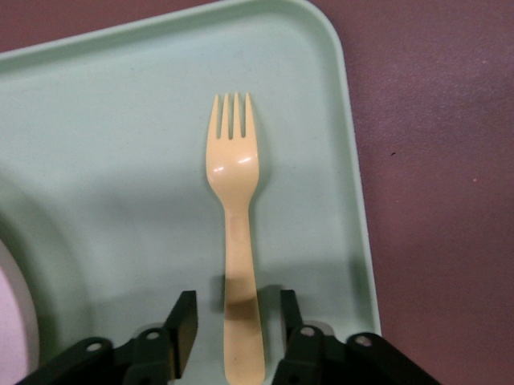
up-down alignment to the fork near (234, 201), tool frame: 6 cm up
